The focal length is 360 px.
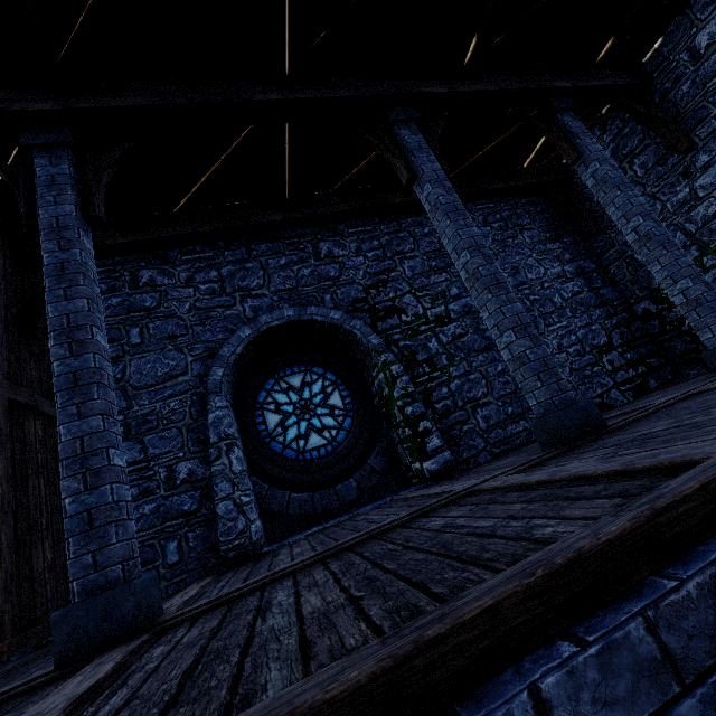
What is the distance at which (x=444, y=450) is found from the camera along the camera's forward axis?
618 centimetres

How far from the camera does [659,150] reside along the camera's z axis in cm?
732

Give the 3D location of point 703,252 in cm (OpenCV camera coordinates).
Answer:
(684, -209, 709)

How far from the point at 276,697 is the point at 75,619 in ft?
8.53

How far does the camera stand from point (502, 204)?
9.39m

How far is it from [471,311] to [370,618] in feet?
23.7

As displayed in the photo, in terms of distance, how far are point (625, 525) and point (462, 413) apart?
5.82 m

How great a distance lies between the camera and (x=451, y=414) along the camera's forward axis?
6.75 meters

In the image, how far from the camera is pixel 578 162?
20.7ft

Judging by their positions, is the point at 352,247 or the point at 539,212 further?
the point at 539,212

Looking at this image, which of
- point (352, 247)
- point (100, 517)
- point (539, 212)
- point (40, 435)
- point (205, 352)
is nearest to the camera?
point (100, 517)

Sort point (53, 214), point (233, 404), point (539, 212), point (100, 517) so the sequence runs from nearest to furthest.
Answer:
point (100, 517)
point (53, 214)
point (233, 404)
point (539, 212)

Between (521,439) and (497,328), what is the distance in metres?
3.29

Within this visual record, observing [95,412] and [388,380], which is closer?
[95,412]

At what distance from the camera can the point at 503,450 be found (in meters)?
6.66

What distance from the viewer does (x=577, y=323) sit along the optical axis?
8.21 meters

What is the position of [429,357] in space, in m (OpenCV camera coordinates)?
(1.42, -0.01, 7.15)

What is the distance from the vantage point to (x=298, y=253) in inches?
299

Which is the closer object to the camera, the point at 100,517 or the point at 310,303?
the point at 100,517

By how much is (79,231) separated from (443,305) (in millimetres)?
6204

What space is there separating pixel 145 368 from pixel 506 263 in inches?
313

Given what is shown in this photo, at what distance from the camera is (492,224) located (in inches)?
355

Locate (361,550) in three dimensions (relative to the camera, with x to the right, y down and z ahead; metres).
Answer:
(0.03, 1.41, 2.61)
